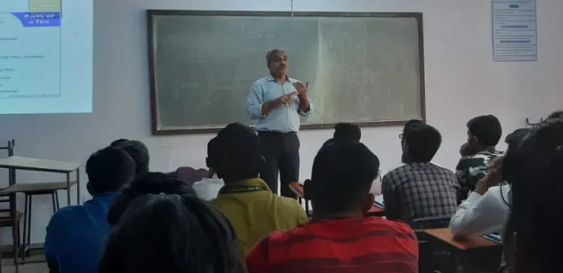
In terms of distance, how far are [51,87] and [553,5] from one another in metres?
5.19

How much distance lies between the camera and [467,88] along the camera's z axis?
5932 millimetres

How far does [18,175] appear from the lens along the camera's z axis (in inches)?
196

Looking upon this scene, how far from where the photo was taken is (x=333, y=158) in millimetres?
1639

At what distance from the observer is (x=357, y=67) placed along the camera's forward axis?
219 inches

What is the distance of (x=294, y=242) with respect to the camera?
1.44 meters

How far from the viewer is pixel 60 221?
2158mm

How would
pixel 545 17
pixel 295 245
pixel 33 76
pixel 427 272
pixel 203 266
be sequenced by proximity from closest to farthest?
pixel 203 266
pixel 295 245
pixel 427 272
pixel 33 76
pixel 545 17

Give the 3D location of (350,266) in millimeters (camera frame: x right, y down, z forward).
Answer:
(171, 321, 1426)

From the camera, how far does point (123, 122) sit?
16.9 feet

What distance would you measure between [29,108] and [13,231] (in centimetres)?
116

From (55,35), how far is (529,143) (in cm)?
489

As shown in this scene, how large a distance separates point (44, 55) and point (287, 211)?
373cm

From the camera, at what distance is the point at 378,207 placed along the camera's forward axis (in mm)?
3161

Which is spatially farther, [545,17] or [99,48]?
[545,17]

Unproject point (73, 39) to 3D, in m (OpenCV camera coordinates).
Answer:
(-1.83, -0.85, 4.99)

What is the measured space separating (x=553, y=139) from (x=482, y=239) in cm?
181

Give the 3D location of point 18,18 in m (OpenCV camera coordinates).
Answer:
(-2.26, -1.01, 4.87)

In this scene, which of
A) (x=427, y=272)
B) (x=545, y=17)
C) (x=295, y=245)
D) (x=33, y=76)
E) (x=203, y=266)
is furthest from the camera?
(x=545, y=17)

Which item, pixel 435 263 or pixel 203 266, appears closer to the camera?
pixel 203 266

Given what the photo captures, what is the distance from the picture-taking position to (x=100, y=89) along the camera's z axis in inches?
200

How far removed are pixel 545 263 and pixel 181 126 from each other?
15.5 feet

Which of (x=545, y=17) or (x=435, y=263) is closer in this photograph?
(x=435, y=263)
